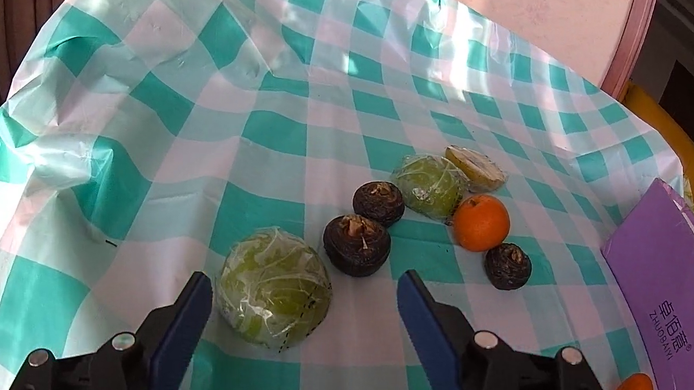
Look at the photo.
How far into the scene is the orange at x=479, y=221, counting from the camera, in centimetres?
19.9 centimetres
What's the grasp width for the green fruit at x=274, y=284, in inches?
2.2 inches
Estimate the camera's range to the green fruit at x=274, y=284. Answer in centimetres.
13.7 centimetres
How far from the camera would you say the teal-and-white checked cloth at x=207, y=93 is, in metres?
0.302 metres
